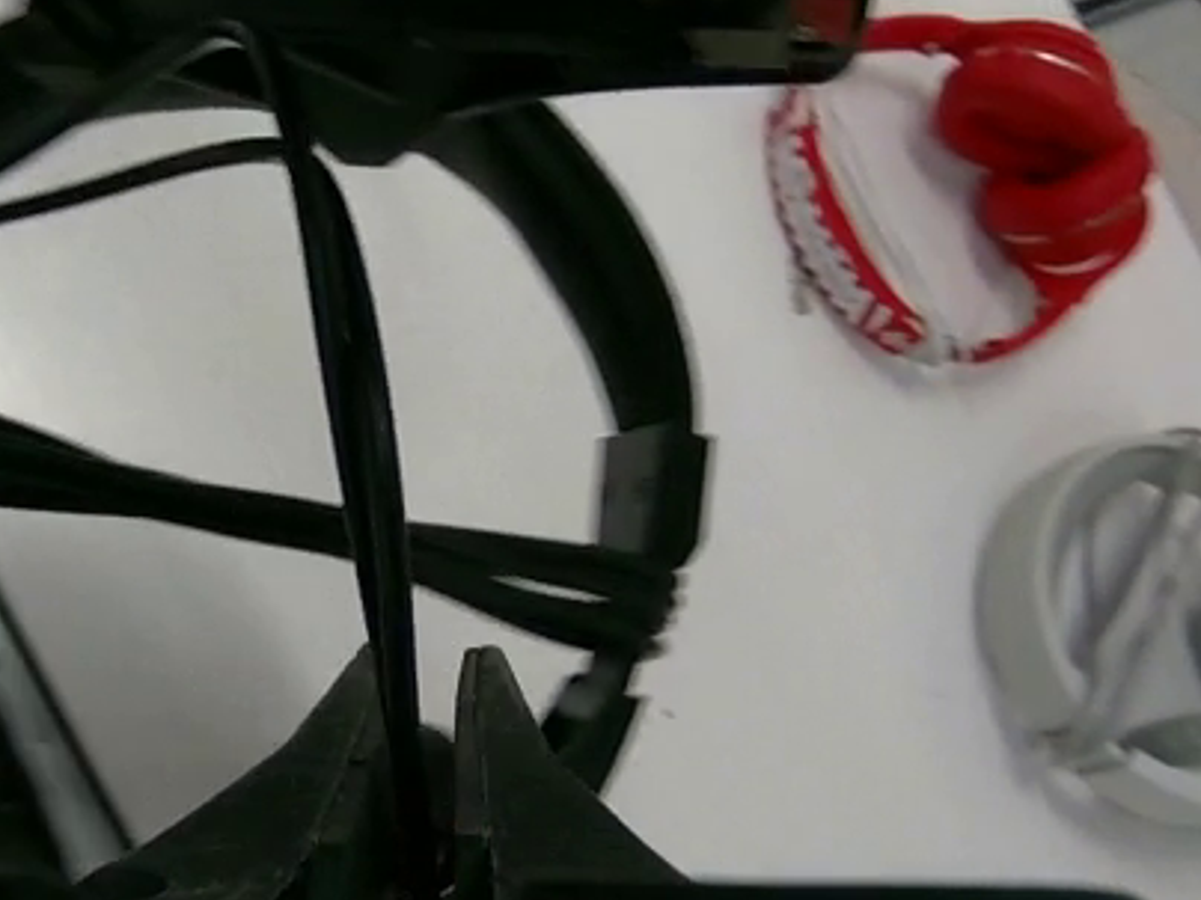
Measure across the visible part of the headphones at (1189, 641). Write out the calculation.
Actual size ≈ 19.6 cm
Endpoints: (1189, 432), (1189, 827)
Size in the image = 827 - 432 = 395 px
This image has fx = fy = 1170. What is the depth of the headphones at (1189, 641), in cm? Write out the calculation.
Depth = focal length · actual size / size in the image = 1170 · 19.6 / 395 = 58.1 cm
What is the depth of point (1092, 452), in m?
0.56
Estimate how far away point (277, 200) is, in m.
0.46
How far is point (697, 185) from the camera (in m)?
0.55
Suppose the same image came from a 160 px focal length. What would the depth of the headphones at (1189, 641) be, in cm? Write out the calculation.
Depth = focal length · actual size / size in the image = 160 · 19.6 / 395 = 7.9 cm
